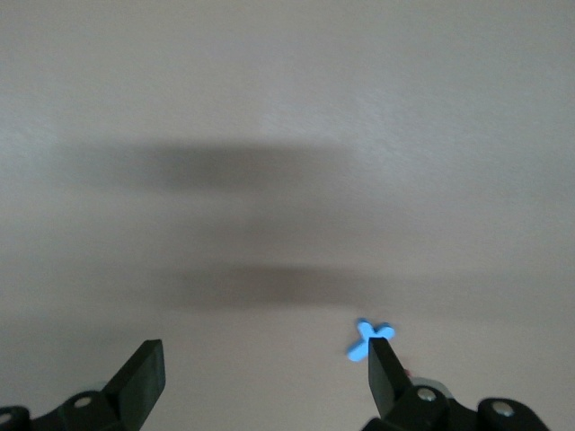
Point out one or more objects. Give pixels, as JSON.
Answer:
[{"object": "small blue letter", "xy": [367, 338]}]

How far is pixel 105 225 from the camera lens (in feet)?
0.806

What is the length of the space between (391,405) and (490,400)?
0.030 meters

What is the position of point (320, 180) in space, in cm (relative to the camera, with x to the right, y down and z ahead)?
(2.1, -2.5, 23.7)

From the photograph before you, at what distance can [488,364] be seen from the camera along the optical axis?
25.7 centimetres

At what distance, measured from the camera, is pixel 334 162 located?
0.769 feet

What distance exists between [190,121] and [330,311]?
0.541 ft

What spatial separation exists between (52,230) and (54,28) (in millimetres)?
136

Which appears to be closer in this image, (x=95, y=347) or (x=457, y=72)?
(x=457, y=72)

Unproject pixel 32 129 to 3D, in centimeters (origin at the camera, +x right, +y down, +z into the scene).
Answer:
(-17.6, -6.0, 23.6)

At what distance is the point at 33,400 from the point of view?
27.1 centimetres

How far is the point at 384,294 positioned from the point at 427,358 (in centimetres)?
6.1

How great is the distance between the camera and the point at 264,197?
240 mm

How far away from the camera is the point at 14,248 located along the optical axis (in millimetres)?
250

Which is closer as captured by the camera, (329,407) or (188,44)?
(188,44)

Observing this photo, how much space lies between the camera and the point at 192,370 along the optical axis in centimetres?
26.3

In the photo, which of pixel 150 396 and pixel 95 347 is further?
pixel 95 347

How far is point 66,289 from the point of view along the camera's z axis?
255 millimetres
